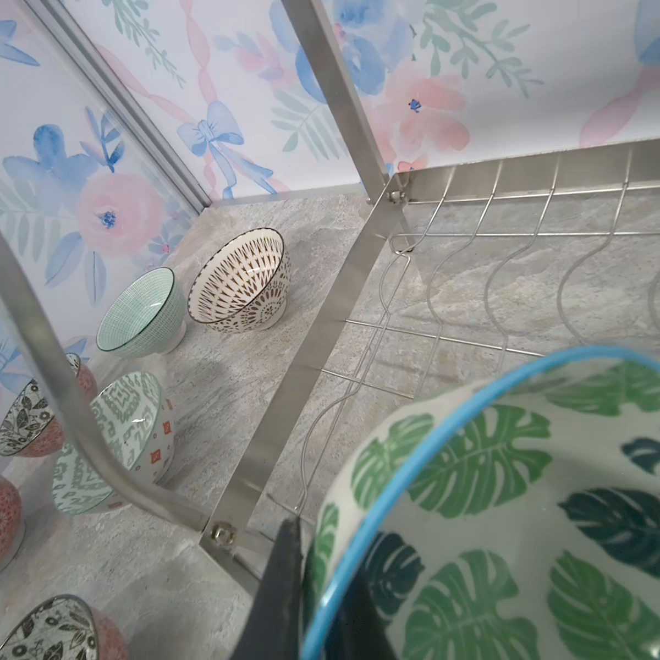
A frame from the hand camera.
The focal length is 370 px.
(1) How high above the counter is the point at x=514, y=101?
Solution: Measured up from the counter, the point at x=514, y=101 is at 4.0cm.
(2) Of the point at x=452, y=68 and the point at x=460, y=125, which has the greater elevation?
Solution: The one that's higher is the point at x=452, y=68.
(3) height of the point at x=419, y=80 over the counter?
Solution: Relative to the counter, the height of the point at x=419, y=80 is 7.7cm.
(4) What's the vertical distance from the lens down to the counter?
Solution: The camera is 23.5cm above the counter.
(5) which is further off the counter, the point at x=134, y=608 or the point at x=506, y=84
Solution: The one that's higher is the point at x=506, y=84.
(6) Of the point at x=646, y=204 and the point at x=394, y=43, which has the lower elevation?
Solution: The one that's lower is the point at x=646, y=204.
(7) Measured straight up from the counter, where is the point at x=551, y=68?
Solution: Measured up from the counter, the point at x=551, y=68 is at 5.8cm.
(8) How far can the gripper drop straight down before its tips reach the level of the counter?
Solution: The tool tip's height over the counter is 14.3cm.
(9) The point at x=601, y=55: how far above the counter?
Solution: Measured up from the counter, the point at x=601, y=55 is at 5.7cm.
